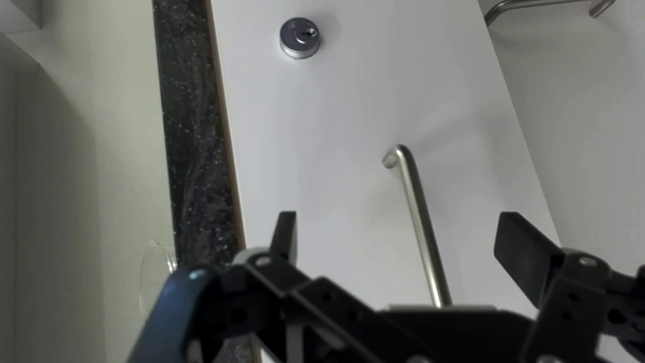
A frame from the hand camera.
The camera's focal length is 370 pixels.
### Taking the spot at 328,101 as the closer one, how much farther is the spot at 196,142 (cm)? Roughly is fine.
5 cm

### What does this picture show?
A black gripper is in front of white cabinet fronts with metal bar handles and a round lock, beside a dark countertop edge.

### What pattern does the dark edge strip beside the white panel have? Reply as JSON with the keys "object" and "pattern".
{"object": "dark edge strip", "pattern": "speckled"}

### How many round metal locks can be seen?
There is one round metal lock.

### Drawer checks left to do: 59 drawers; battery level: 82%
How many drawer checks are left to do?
There are 59 drawers left to check.

